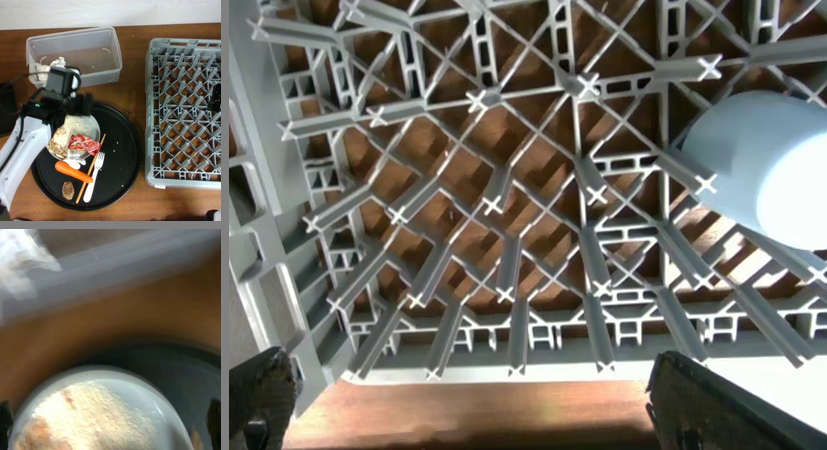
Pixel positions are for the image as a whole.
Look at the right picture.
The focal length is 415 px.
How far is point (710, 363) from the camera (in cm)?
30.9
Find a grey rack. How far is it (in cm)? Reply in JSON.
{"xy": [489, 183], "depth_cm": 29.0}
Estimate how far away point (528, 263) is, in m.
0.322
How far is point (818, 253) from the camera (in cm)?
28.5
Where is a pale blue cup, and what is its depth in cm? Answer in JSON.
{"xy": [794, 170], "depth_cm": 17.8}
